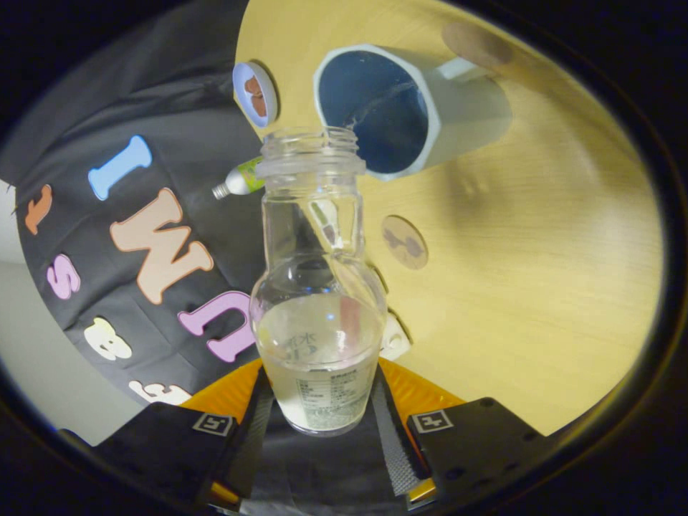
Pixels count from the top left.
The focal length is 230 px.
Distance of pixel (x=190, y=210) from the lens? Its depth is about 622 mm.
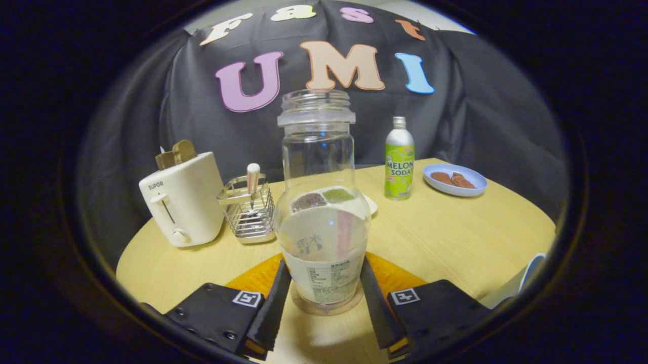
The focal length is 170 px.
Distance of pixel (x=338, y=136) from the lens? Its depth is about 78 mm.
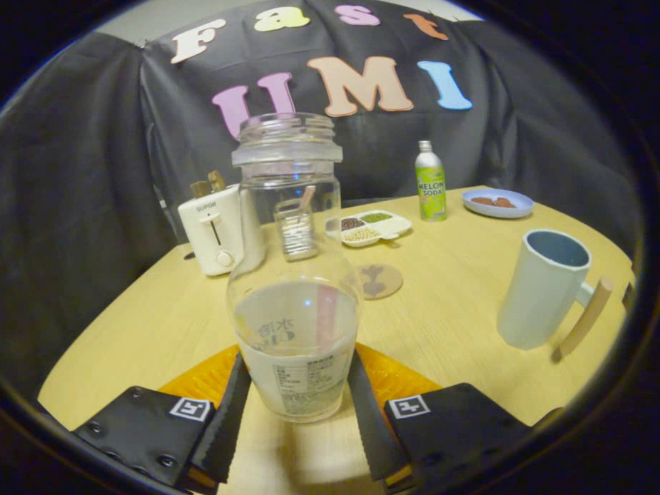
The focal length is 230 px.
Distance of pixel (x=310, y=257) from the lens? Its depth is about 87 mm.
